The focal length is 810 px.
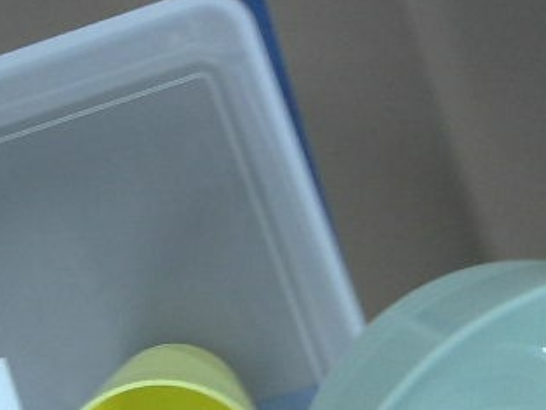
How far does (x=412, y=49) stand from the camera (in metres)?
0.339

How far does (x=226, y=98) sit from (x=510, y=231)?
5.23 inches

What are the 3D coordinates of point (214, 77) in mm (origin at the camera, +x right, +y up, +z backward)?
(-24, 53, -334)

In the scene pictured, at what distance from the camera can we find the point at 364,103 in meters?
0.340

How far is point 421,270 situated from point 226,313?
0.276 feet

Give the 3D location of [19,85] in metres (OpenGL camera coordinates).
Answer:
(-0.104, 0.049, -0.325)

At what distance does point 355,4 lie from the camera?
0.336 m

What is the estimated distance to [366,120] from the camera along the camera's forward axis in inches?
13.42

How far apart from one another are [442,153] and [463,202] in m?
0.022

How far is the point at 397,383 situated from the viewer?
0.180 m

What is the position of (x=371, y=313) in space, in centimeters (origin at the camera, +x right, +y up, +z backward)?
(4.1, -4.6, -34.9)

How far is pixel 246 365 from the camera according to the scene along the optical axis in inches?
13.68

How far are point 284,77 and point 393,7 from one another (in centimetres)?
5.5

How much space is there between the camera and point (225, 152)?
1.108ft

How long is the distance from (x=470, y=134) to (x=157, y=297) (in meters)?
0.149

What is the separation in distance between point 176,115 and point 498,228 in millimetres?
144

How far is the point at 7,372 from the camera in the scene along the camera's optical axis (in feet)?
1.117

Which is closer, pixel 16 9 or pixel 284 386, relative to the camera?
pixel 16 9

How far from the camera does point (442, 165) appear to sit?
345 mm
